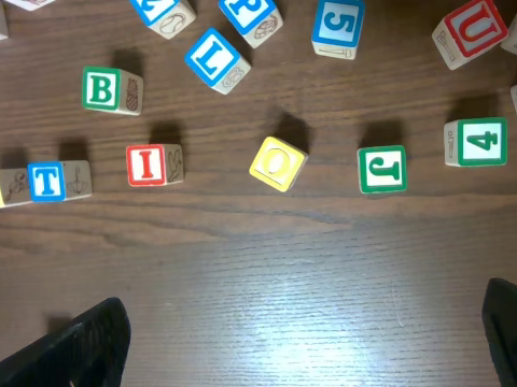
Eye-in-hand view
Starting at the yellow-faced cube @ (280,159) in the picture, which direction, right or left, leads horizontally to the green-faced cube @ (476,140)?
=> Right
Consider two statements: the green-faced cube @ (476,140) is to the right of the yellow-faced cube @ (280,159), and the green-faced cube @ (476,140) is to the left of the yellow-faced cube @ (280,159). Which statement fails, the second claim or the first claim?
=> The second claim
